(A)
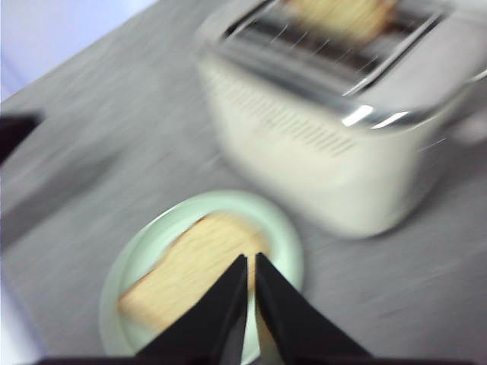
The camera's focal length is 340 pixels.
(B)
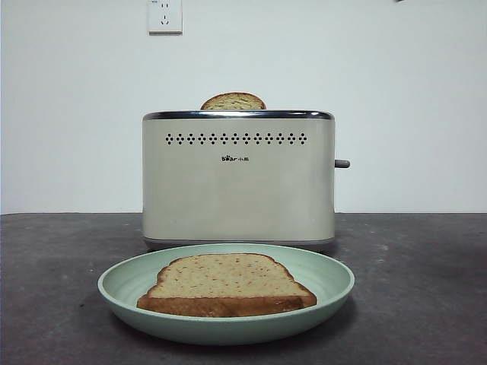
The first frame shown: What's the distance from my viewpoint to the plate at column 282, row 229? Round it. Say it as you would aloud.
thirty-nine centimetres
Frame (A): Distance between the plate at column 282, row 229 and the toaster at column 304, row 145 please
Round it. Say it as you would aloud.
thirteen centimetres
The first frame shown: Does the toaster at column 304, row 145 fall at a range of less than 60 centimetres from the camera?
yes
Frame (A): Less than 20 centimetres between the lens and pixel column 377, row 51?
no
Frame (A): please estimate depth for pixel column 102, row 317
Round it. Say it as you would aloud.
thirty-eight centimetres
